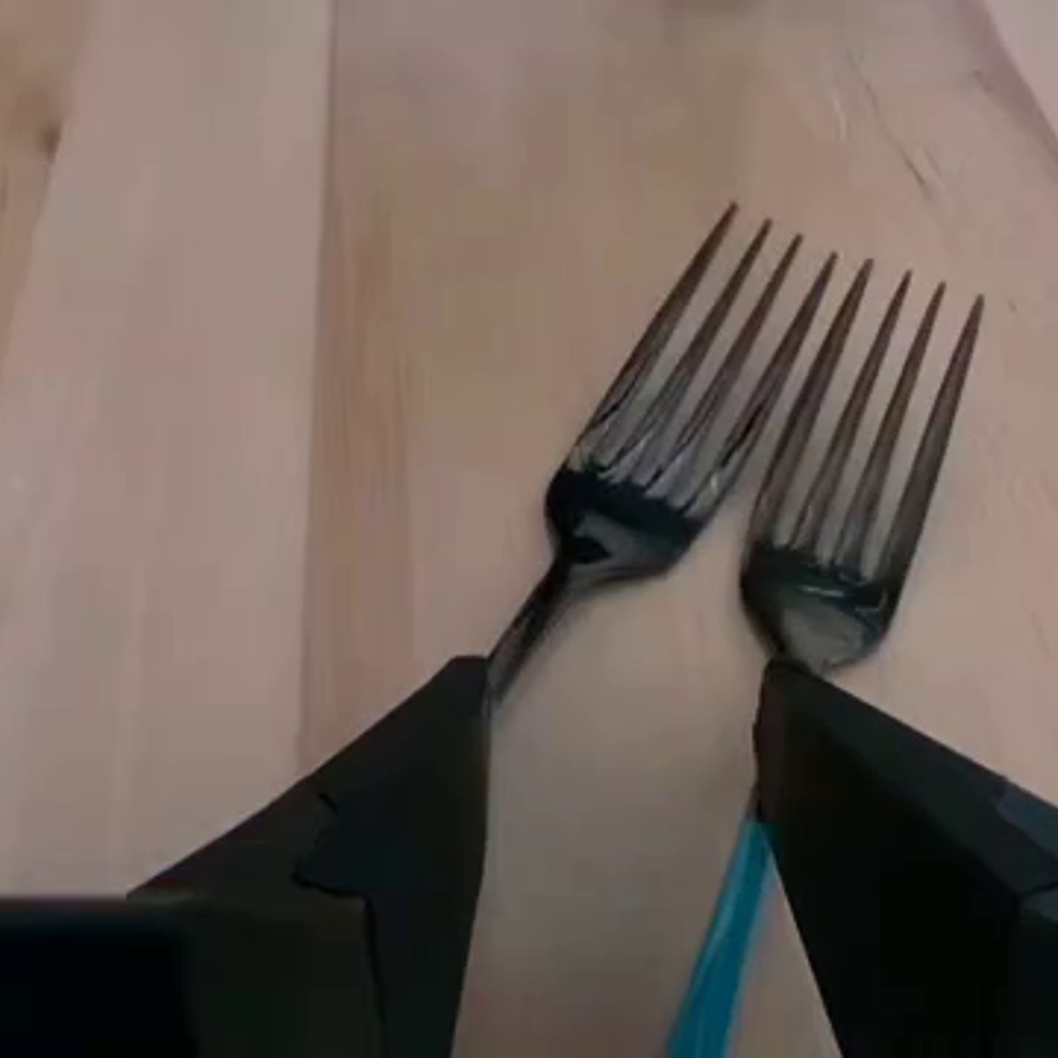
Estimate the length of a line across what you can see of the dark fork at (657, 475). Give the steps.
Real size: about 2.1 cm
Edges: (583, 429), (712, 510)
Size in the image = sqrt((712 - 583)^2 + (510 - 429)^2) = 152 px
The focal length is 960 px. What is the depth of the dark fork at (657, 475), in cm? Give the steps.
Depth = focal length * real size / size in the image = 960 * 2.1 / 152 = 13.3 cm
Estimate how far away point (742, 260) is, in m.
0.15
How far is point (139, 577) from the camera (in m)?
0.12
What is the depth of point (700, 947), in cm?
10.1
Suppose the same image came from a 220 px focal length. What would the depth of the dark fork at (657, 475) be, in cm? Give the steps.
Depth = focal length * real size / size in the image = 220 * 2.1 / 152 = 3.0 cm
